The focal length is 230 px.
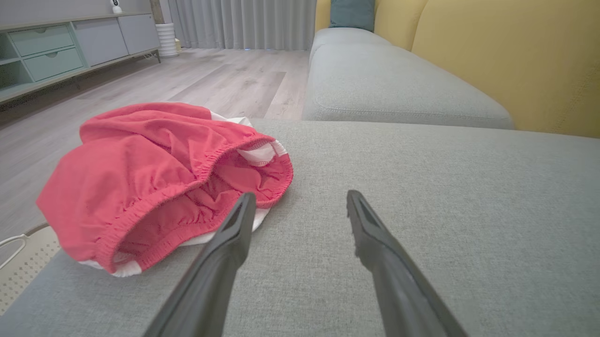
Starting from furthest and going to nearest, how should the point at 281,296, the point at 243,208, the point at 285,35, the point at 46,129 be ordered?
1. the point at 285,35
2. the point at 46,129
3. the point at 281,296
4. the point at 243,208

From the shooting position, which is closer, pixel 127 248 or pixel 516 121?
pixel 127 248

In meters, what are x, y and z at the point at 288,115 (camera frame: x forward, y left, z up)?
(1.388, 0.068, 0.380)

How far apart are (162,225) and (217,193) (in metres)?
0.053

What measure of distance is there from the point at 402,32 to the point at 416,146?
1.571 metres

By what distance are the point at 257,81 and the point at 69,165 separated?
1.942 metres

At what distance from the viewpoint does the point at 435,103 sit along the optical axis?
0.580 m

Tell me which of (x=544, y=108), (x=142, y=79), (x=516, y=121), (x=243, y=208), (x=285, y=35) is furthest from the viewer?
(x=285, y=35)

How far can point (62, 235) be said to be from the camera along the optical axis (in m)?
0.173

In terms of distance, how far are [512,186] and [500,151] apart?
0.094 m

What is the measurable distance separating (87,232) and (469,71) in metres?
1.118

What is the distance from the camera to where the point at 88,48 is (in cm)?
167.1

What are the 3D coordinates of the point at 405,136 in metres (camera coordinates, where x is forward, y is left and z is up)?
(0.365, -0.170, 0.067)

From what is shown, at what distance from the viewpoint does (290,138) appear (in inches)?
14.09

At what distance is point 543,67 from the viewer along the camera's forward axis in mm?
539

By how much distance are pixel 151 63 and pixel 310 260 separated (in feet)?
10.306

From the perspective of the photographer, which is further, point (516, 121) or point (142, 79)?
point (142, 79)

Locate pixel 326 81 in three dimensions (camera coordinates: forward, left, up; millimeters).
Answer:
(716, -82, 304)

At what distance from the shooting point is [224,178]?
224 mm

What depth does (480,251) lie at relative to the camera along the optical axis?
0.193 metres

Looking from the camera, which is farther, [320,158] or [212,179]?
[320,158]

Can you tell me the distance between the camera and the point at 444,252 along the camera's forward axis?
193 millimetres

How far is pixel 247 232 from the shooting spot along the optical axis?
0.087 meters
